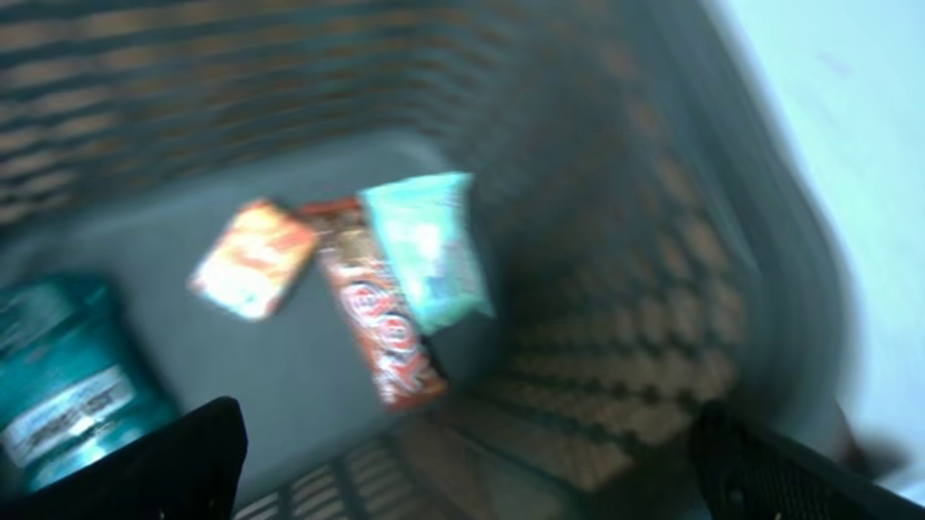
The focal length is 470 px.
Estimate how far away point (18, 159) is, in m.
0.256
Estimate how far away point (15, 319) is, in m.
0.272
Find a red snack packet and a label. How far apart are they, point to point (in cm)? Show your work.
Red snack packet: pixel (409, 382), depth ≈ 35.6 cm
Label: pixel (75, 410), depth ≈ 27.2 cm
Gap in the image plane ≈ 18.6 cm
Depth gap = 35.6 - 27.2 = 8.4 cm
Straight-line distance = √(gap in the image plane² + depth gap²) = √(18.6² + 8.4²) = 20.4 cm
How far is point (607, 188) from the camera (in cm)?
26.3
